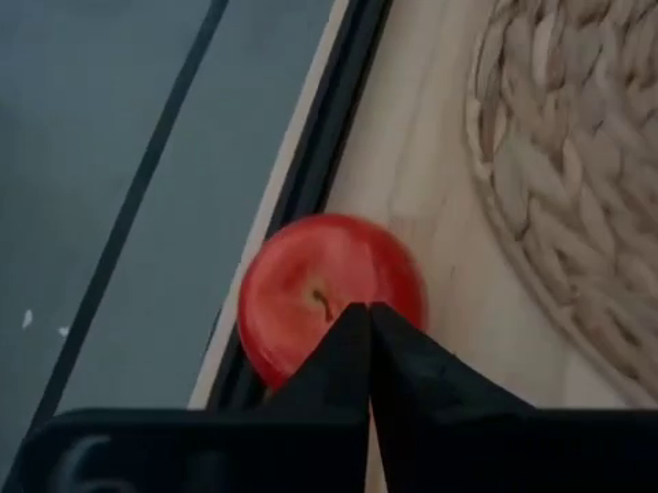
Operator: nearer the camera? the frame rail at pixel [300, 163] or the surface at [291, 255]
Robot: the surface at [291, 255]
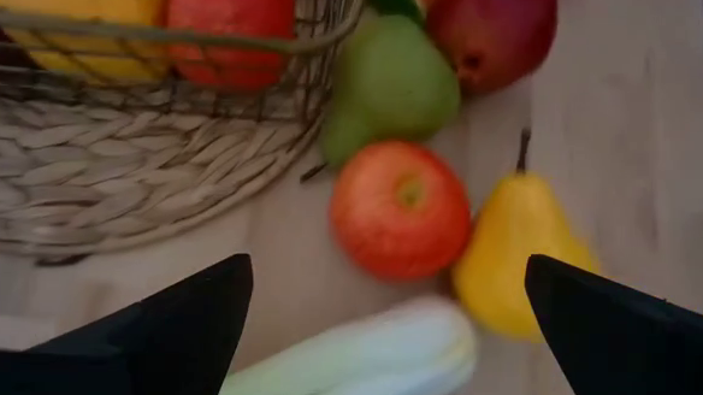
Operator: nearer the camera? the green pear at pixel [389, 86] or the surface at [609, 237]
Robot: the green pear at pixel [389, 86]
